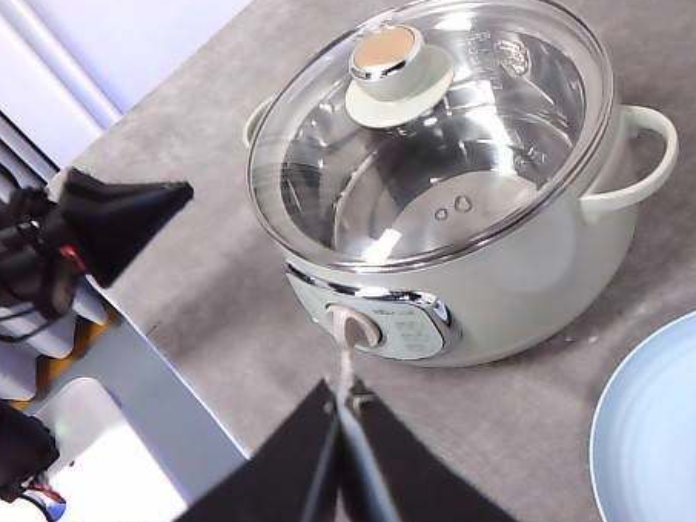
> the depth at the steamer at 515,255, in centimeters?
around 38.0 cm
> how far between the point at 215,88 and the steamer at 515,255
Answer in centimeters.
around 54.7 cm
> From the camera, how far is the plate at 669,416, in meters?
around 0.407 m
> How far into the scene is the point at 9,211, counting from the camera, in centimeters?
around 42.3 cm
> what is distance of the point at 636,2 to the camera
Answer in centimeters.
around 63.0 cm
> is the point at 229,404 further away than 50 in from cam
no
